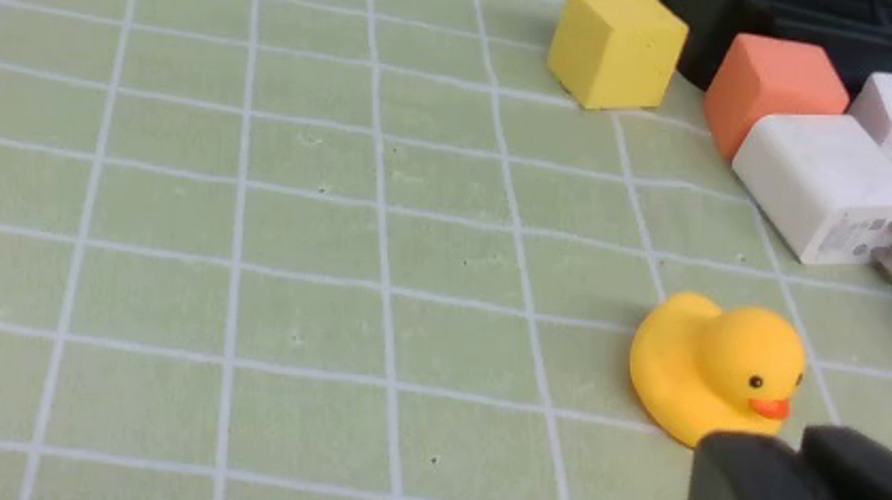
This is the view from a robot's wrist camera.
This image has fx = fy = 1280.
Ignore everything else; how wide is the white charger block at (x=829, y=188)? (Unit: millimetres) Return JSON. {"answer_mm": 59}
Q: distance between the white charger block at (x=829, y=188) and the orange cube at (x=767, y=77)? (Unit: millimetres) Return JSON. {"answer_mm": 55}
